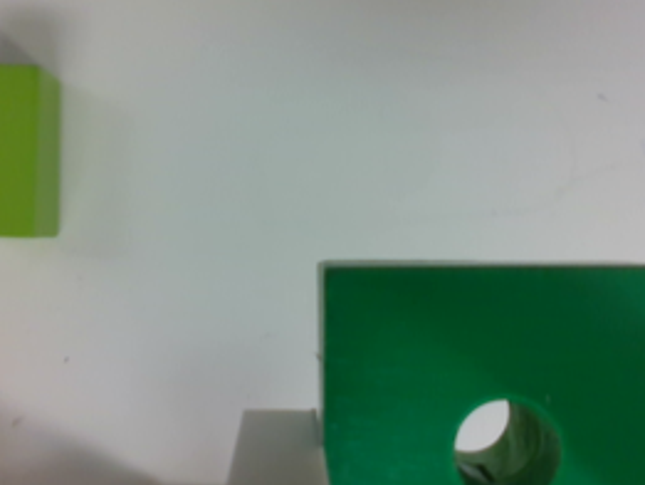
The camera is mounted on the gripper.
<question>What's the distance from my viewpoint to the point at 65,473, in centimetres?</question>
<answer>29.2 cm</answer>
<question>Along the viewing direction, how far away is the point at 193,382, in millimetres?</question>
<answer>292 mm</answer>
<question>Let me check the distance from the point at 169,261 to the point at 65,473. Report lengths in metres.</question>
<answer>0.091 m</answer>
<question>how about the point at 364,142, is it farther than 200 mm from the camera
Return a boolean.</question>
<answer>true</answer>
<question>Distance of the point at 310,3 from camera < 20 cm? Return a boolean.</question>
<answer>false</answer>
